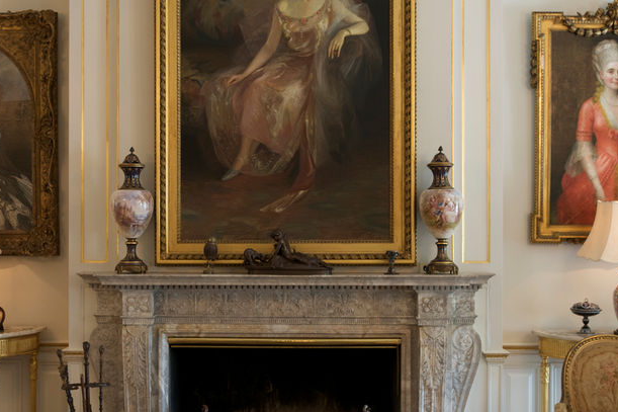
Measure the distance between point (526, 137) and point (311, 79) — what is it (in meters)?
1.75

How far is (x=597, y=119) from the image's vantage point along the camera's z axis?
6.88 metres

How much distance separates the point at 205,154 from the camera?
6210mm

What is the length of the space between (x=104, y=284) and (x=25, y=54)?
191cm

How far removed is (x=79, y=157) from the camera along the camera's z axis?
20.6ft

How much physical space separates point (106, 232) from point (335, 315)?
1621mm

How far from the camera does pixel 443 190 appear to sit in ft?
19.7

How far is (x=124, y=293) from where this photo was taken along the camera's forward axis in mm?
5988

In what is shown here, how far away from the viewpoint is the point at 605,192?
22.6 ft

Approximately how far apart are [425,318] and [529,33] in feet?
7.57

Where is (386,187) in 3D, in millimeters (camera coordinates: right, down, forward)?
(510, -124, 6226)

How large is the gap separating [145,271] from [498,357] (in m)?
2.41

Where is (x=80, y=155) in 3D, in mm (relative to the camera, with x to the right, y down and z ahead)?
(-1550, -343, 6270)

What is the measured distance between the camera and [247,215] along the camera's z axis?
20.4 ft

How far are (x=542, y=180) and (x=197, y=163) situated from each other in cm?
251

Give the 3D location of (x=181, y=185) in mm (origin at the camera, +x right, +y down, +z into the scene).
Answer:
(-850, -136, 6204)

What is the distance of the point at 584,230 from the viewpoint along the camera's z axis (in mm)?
6889

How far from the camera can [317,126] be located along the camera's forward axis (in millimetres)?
6224
